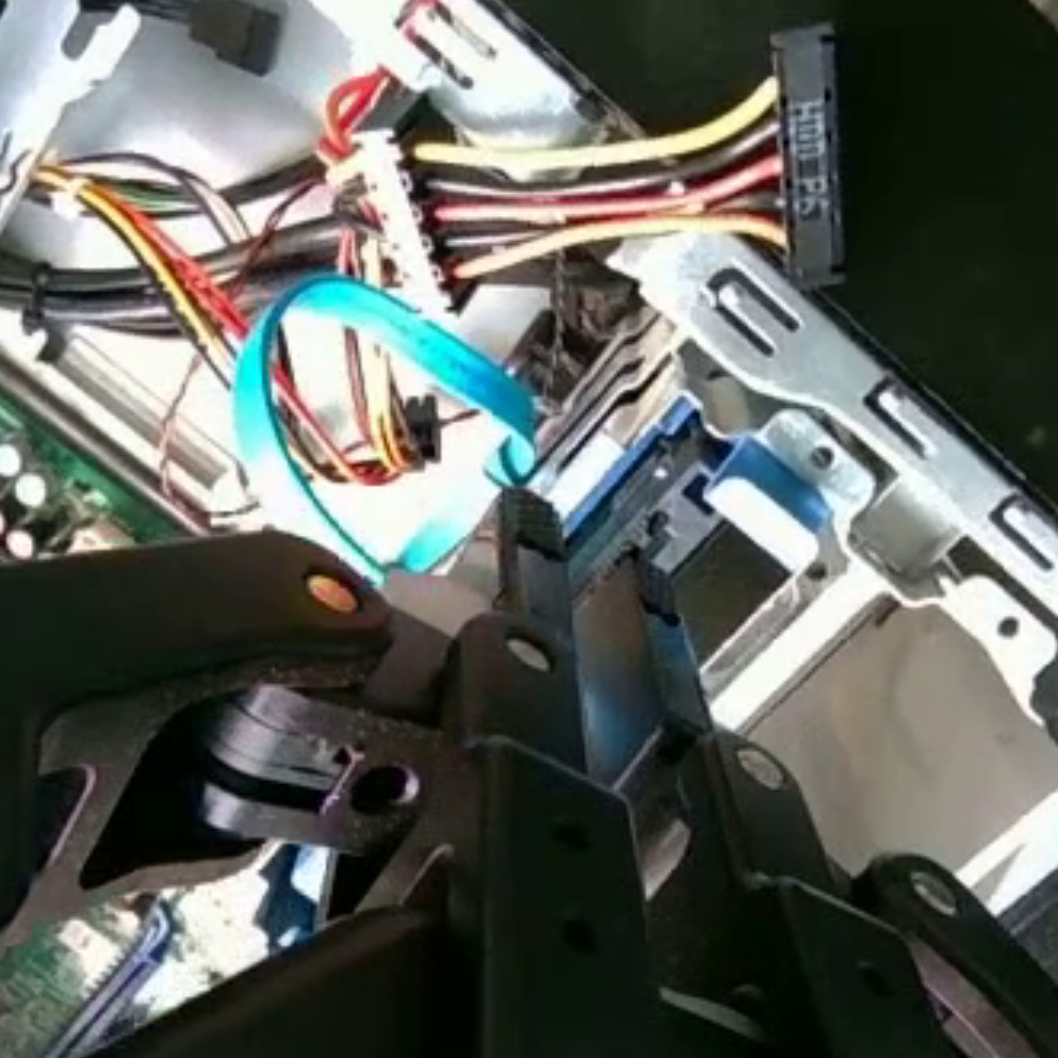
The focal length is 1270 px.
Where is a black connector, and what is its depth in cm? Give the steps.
Position in the image: (807, 113)
Endpoints: (803, 30), (817, 286)
Size in pixels = √((817 − 803)² + (286 − 30)²) = 256 px
Actual size ≈ 2.4 cm
Distance = focal length × actual size / size in pixels = 1270 × 2.4 / 256 = 11.9 cm
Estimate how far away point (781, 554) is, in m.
0.171
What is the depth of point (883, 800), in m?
0.263
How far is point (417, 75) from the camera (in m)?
0.146
